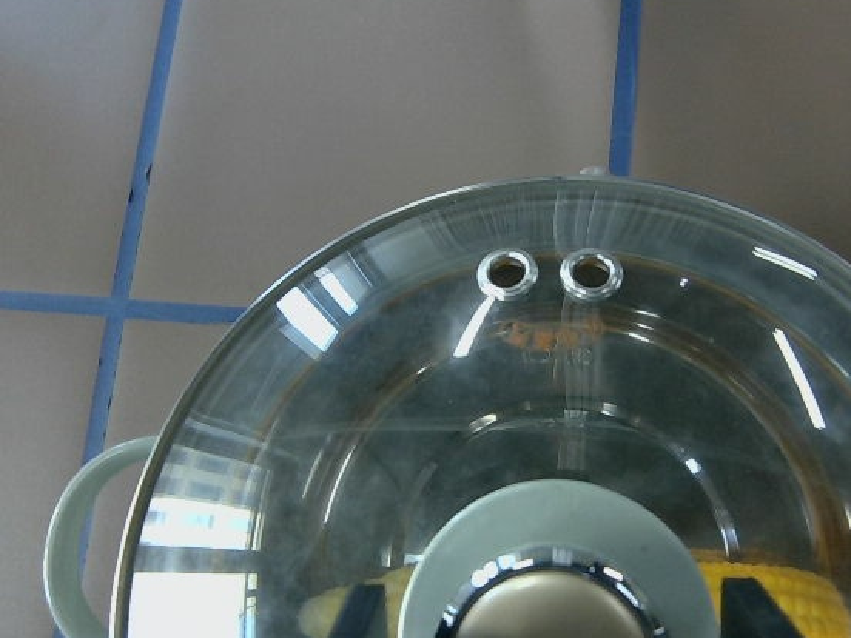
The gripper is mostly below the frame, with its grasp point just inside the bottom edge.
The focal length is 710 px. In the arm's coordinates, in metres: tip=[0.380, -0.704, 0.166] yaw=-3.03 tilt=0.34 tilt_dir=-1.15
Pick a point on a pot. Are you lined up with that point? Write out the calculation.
Pot: at (350, 423)
Where the gripper would land: (551, 609)
Offset right in the image ~ -0.054 m
Offset up in the image ~ 0.046 m
Image right, in the arm's axes = (cos(yaw), sin(yaw)) = (cos(-3.03), sin(-3.03)) = (-0.994, -0.111)
Image up, in the arm's axes = (-sin(yaw), cos(yaw)) = (0.111, -0.994)
Move = offset right * image right + offset up * image up = -0.054 * (-0.994, -0.111) + 0.046 * (0.111, -0.994) = (0.059, -0.040) m
Goal = tip + move = (0.380, -0.704) + (0.059, -0.040) = (0.439, -0.744) m
Distance to move = sqrt(0.059**2 + (-0.040)**2) = 0.071 m
Lined up (within 0.02 m)? 0.071 >= 0.02, so no
